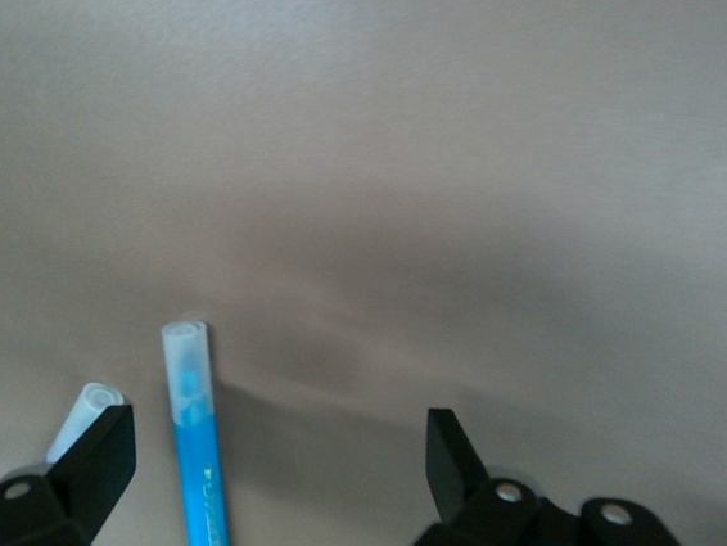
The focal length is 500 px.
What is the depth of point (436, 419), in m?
0.138
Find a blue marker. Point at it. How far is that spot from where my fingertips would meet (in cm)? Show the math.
Where the fingertips would meet: pixel (286, 420), depth ≈ 16.4 cm
Blue marker: pixel (197, 450), depth ≈ 18.7 cm
Ahead = object depth - fingertip depth = 18.7 - 16.4 = 2.3 cm
Right of the fingertips ≈ -3.5 cm
Down from the fingertips ≈ 2.0 cm
Total distance = sqrt(ahead^2 + right^2 + down^2) = sqrt(2.3^2 + (-3.5)^2 + 2.0^2) = 4.6 cm
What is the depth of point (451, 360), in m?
0.180
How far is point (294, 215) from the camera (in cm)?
17.2
